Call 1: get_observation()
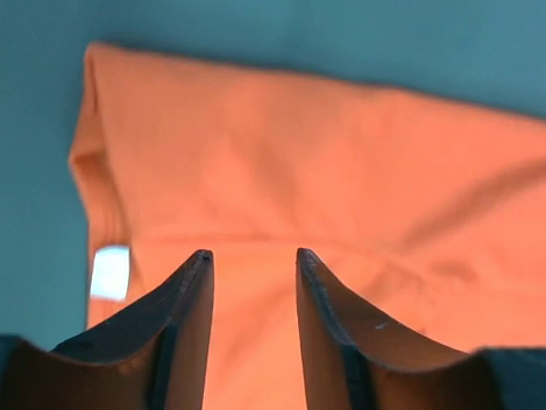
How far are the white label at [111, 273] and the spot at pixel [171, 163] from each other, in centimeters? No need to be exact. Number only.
6

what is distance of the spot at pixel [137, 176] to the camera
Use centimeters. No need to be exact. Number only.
20

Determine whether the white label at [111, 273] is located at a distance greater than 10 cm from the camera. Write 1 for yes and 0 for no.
1

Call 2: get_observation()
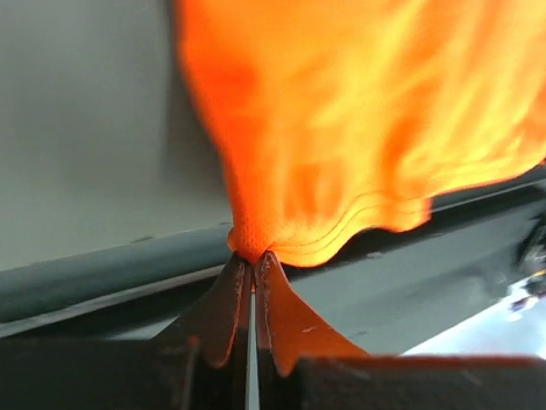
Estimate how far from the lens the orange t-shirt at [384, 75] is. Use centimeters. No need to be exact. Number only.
15

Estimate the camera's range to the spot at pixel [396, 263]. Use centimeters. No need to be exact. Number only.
26

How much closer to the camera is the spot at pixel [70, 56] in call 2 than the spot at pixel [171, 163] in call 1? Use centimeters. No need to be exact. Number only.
11

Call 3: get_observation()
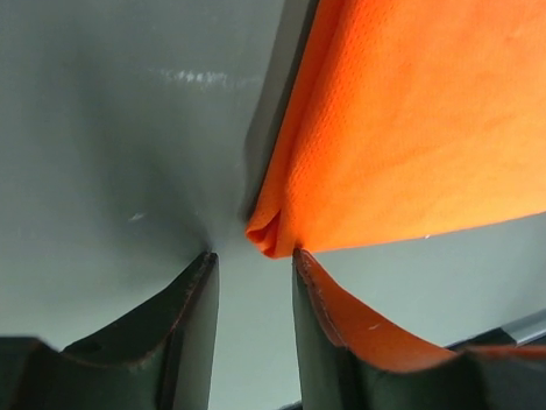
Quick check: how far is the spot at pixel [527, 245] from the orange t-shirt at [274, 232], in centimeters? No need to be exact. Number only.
21

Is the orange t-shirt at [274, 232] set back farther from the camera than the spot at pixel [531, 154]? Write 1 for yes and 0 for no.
0

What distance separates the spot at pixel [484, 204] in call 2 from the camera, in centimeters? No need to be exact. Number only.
30

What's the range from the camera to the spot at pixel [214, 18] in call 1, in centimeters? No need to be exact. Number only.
19

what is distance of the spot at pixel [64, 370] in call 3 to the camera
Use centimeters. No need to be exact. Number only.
4

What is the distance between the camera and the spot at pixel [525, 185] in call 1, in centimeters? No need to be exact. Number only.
25

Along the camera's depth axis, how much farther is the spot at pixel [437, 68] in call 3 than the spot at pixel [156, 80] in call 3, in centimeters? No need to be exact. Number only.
3

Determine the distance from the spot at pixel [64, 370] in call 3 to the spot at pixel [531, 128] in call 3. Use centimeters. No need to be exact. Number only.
19

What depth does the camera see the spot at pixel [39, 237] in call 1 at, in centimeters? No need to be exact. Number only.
21

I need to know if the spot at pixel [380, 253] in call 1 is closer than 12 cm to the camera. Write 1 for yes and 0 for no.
0

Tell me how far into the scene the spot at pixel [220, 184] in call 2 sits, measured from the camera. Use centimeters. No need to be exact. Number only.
15

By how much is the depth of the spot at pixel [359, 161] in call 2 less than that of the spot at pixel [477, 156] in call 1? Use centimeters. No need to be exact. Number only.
8

